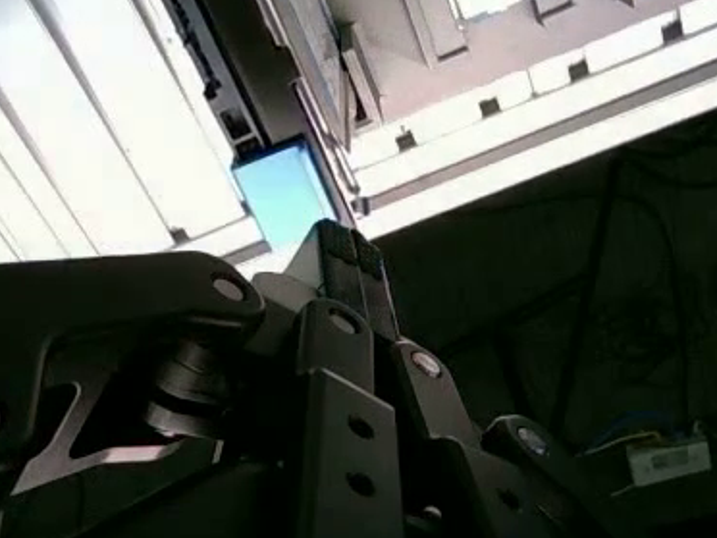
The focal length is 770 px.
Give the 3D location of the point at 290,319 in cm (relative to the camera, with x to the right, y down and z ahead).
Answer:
(-1.2, 0.8, 12.7)

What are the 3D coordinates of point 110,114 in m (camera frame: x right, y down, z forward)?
(-0.114, -0.071, 0.348)

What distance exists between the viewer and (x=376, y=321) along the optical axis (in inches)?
5.40

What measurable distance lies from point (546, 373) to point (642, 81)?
1161 millimetres

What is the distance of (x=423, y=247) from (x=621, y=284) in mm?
360

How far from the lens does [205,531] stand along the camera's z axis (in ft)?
0.250

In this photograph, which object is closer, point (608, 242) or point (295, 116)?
point (295, 116)

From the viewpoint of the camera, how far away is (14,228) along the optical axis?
37.3 cm

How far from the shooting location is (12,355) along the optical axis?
7.8cm

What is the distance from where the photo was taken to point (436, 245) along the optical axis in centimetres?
132.5

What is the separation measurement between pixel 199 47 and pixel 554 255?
121.9 cm

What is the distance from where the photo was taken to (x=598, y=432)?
1.534 metres

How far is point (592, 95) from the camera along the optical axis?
357mm

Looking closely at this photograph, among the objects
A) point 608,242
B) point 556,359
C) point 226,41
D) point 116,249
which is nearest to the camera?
point 226,41

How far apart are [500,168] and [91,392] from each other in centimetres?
29.7

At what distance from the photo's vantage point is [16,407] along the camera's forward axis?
7.3 centimetres

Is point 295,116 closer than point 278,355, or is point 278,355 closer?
point 278,355

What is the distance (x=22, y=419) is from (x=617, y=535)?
0.270 feet

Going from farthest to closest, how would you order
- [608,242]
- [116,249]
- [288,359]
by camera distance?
[608,242] → [116,249] → [288,359]

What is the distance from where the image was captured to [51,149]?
0.354 m

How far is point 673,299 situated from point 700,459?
0.391 metres

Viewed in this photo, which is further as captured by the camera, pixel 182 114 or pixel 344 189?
pixel 182 114

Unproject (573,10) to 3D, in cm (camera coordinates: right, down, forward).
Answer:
(8.6, -10.4, 32.7)
